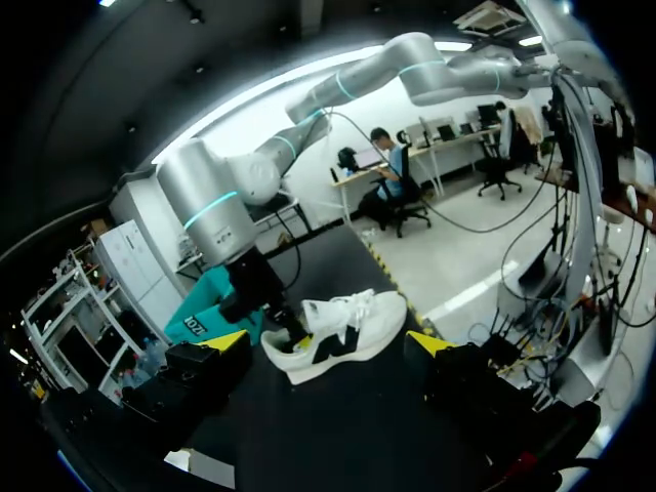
<question>Need to know the nearer one: the shoe at x=354, y=323 or the spot at x=487, y=139.
A. the spot at x=487, y=139 B. the shoe at x=354, y=323</question>
<answer>B</answer>
<question>The spot at x=190, y=191 is less than 0.4 m from camera, true?
A. No B. Yes</question>
<answer>B</answer>
<question>please estimate depth for the spot at x=428, y=193
A. 6.7 m B. 1.5 m C. 3.2 m</question>
<answer>C</answer>
<question>How much is the distance from the shoe at x=354, y=323 to the spot at x=469, y=106?
A. 4.6 m B. 7.6 m</question>
<answer>A</answer>
